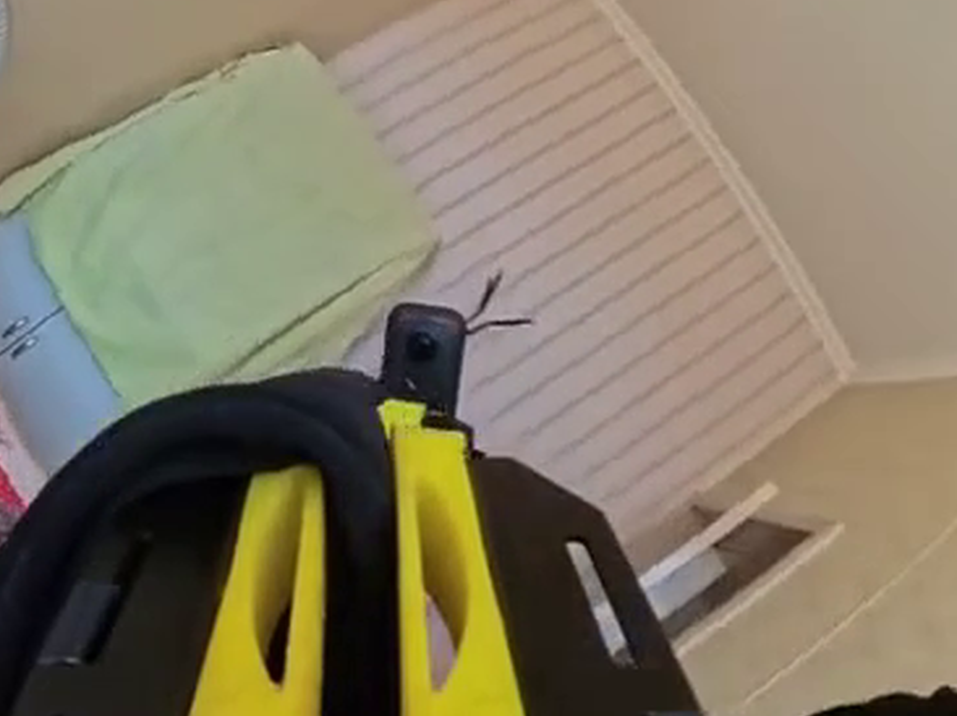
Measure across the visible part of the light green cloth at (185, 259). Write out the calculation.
True size ≈ 120.2 cm
Opposite edges: (74, 319), (383, 153)
Size in the image = √((383 - 74)² + (319 - 153)²) = 351 px
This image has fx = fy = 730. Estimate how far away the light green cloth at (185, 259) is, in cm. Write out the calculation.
Depth = focal length · true size / size in the image = 730 · 120.2 / 351 = 250.0 cm
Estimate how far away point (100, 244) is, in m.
2.297
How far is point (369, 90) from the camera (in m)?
2.654
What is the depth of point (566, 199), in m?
2.704
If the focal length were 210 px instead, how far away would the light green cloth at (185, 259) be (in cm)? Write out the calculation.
Depth = focal length · true size / size in the image = 210 · 120.2 / 351 = 71.9 cm
